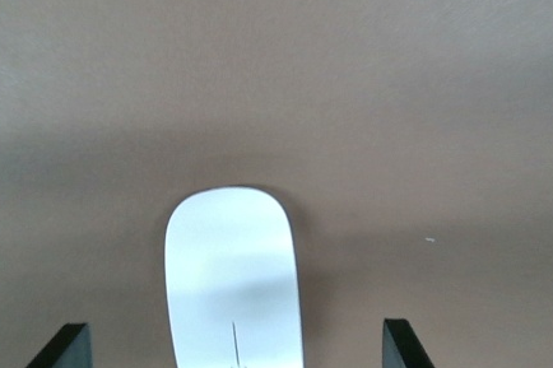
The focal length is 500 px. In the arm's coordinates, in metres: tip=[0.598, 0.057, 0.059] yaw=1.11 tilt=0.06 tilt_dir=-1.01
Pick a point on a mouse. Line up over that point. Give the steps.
Mouse: pixel (235, 306)
Where the gripper would land: (252, 259)
Error right in the picture: about -0.009 m
Error up in the picture: about -0.023 m
Picture right, in the arm's axes = (cos(yaw), sin(yaw)) = (cos(1.11), sin(1.11)) = (0.445, 0.896)
Picture up, in the arm's axes = (-sin(yaw), cos(yaw)) = (-0.896, 0.445)
Move = error right * picture right + error up * picture up = -0.009 * (0.445, 0.896) + (-0.023) * (-0.896, 0.445) = (0.017, -0.018) m
Target = tip + move = (0.598, 0.057) + (0.017, -0.018) = (0.615, 0.039) m
Distance to move = sqrt(0.017^2 + (-0.018)^2) = 0.025 m
Already lined up (within 0.02 m)? 0.025 >= 0.02, so no
